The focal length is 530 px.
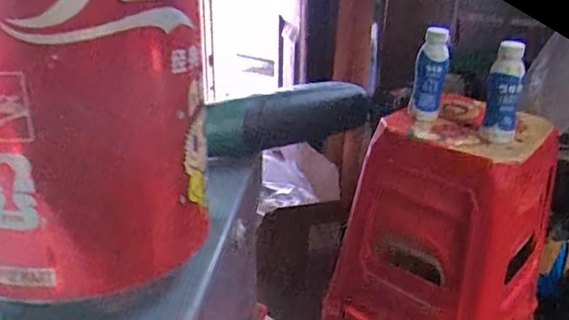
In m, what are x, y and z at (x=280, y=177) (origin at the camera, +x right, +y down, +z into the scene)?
(-0.012, 0.056, 1.703)

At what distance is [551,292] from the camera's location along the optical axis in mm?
1276

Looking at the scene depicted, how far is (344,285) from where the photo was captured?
1.152 m

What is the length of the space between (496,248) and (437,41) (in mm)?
403

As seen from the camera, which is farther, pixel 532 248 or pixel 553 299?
pixel 553 299

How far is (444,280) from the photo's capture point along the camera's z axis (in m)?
1.020

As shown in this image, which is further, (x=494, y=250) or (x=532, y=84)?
(x=532, y=84)

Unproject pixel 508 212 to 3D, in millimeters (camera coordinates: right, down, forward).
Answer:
(413, 97, 977)

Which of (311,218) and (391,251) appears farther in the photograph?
(311,218)

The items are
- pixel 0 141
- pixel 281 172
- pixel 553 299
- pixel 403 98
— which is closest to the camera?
pixel 0 141

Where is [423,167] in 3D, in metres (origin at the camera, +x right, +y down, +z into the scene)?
(0.256, 0.013, 0.975)

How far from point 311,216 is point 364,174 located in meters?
0.333

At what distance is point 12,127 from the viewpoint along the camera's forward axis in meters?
0.105

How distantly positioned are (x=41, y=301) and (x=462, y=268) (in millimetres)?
981

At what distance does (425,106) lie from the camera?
1067mm

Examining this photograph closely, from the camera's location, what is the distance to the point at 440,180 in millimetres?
959

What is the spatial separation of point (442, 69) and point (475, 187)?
23.6cm

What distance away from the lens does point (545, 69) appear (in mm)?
1114

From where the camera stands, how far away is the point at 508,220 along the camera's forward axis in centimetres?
98.5

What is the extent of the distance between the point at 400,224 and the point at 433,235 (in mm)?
73

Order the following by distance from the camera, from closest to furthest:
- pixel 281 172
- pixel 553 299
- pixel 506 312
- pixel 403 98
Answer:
pixel 506 312, pixel 553 299, pixel 403 98, pixel 281 172

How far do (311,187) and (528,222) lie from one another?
726 mm

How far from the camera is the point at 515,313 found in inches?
43.16
